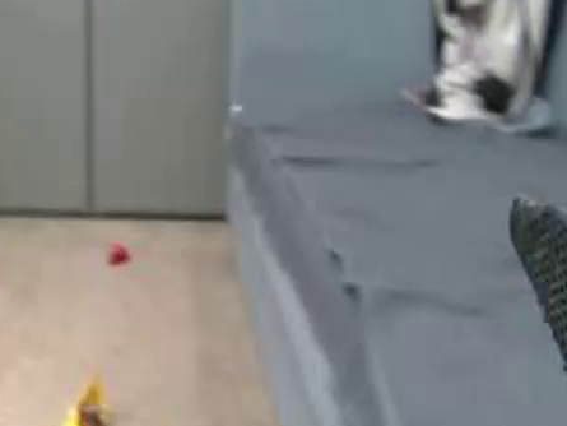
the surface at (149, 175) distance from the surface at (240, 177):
539 mm
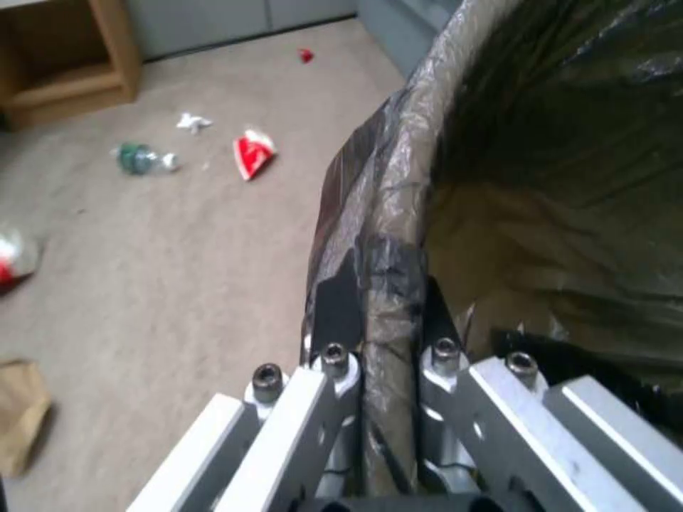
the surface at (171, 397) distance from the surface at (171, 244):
288 mm
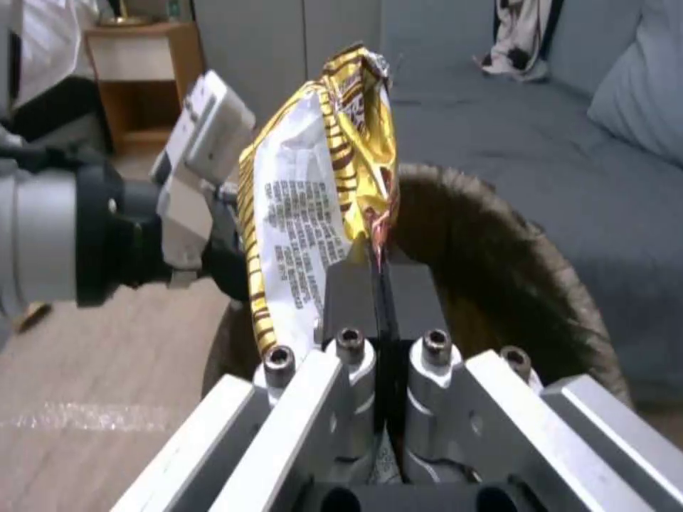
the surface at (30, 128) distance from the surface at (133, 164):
408 mm
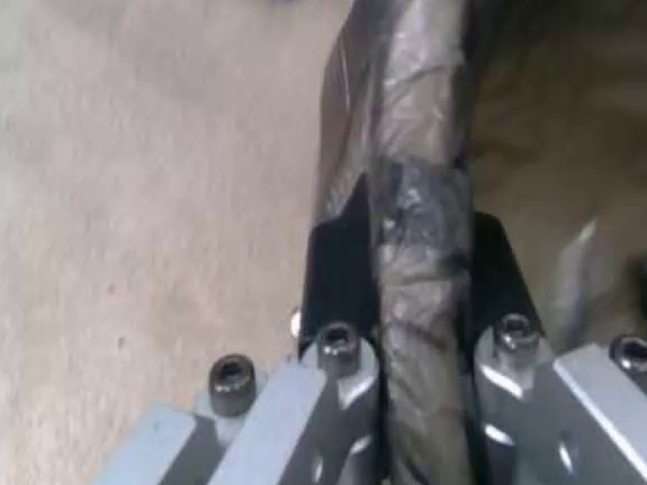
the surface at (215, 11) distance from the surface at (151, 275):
186 mm
